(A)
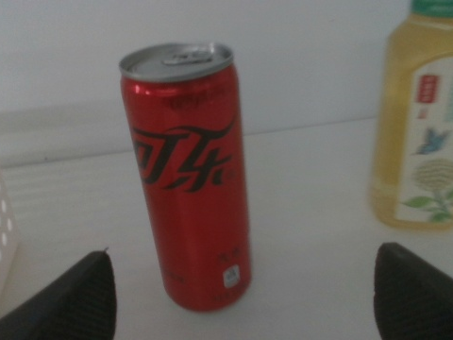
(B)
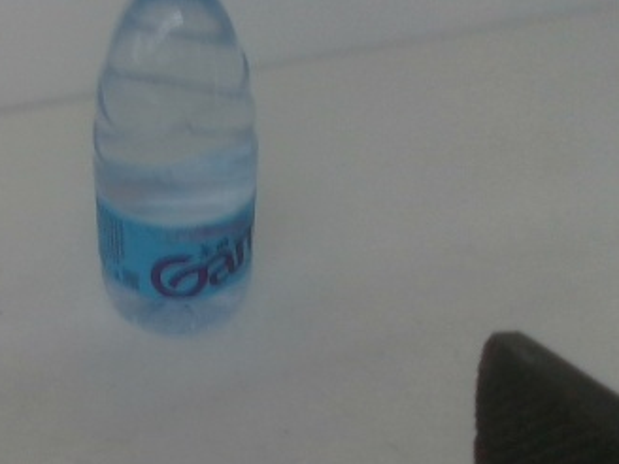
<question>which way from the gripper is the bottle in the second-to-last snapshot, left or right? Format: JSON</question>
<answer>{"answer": "right"}</answer>
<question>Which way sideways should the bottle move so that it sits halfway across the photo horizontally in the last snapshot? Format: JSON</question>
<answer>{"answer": "right"}</answer>
